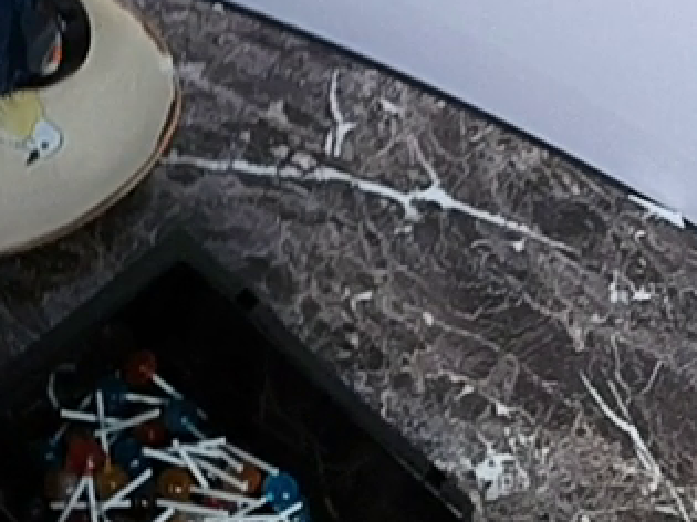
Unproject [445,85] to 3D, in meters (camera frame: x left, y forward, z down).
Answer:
(-0.070, 0.524, -0.123)

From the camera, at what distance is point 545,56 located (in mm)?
497

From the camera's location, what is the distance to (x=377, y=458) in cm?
25.5

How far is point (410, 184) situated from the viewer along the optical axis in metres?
0.439

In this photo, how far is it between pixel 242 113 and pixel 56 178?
121mm

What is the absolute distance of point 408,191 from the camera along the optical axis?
1.428 ft

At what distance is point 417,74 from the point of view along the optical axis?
20.42 inches

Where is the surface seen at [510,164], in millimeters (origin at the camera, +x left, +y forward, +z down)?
(-107, 491, -63)

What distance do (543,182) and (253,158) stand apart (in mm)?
206

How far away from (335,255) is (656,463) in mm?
227

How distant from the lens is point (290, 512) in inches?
11.17

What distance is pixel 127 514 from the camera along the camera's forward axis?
25.9 centimetres

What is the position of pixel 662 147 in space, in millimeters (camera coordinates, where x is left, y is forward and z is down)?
(-240, 543, -87)

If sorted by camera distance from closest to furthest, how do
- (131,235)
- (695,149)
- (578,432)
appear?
1. (131,235)
2. (578,432)
3. (695,149)

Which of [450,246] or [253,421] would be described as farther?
[450,246]

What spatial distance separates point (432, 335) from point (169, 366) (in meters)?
0.151

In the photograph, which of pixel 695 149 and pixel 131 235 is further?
pixel 695 149

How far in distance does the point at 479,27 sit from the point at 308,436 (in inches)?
12.80

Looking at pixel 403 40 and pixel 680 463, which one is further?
pixel 403 40

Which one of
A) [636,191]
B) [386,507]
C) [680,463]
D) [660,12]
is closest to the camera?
[386,507]

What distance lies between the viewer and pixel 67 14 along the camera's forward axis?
0.278 meters

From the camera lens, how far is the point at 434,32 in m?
0.494

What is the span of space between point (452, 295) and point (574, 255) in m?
0.112
